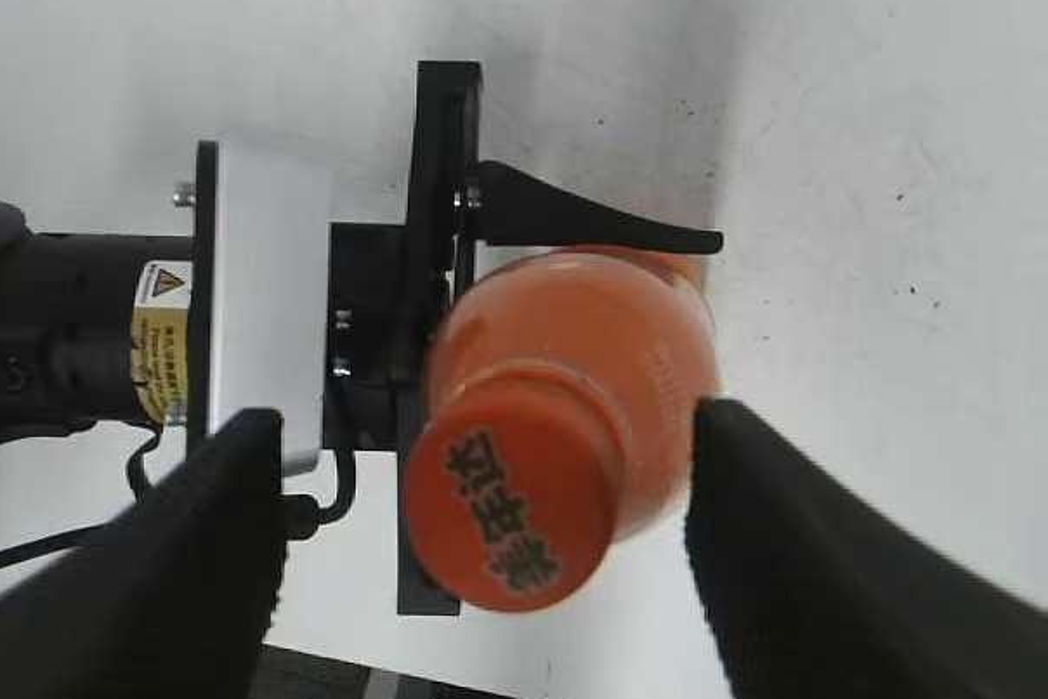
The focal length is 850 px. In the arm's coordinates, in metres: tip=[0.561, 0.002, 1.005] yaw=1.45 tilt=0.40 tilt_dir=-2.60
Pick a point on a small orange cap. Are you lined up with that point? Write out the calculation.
Small orange cap: pixel (514, 469)
Spot straight below the gripper: (488, 469)
Gap right in the picture ≈ 0.006 m
Gap up in the picture ≈ 0.005 m
Picture right, in the arm's axes = (cos(yaw), sin(yaw)) = (cos(1.45), sin(1.45)) = (0.121, 0.993)
Picture up, in the arm's axes = (-sin(yaw), cos(yaw)) = (-0.993, 0.121)
Move = gap right * picture right + gap up * picture up = 0.006 * (0.121, 0.993) + 0.005 * (-0.993, 0.121) = (-0.004, 0.007) m
New position = tip + move = (0.561, 0.002) + (-0.004, 0.007) = (0.557, 0.009) m
Length of the move = sqrt((-0.004)^2 + 0.007^2) = 0.008 m
Lined up (within 0.02 m)? 0.008 < 0.02, so yes
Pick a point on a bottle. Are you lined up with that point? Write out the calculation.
Bottle: pixel (571, 365)
Spot straight below the gripper: (488, 469)
Gap right in the picture ≈ 0.010 m
Gap up in the picture ≈ 0.012 m
Picture right, in the arm's axes = (cos(yaw), sin(yaw)) = (cos(1.45), sin(1.45)) = (0.121, 0.993)
Picture up, in the arm's axes = (-sin(yaw), cos(yaw)) = (-0.993, 0.121)
Move = gap right * picture right + gap up * picture up = 0.010 * (0.121, 0.993) + 0.012 * (-0.993, 0.121) = (-0.011, 0.011) m
New position = tip + move = (0.561, 0.002) + (-0.011, 0.011) = (0.550, 0.013) m
Length of the move = sqrt((-0.011)^2 + 0.011^2) = 0.016 m
Lined up (within 0.02 m)? 0.016 < 0.02, so yes
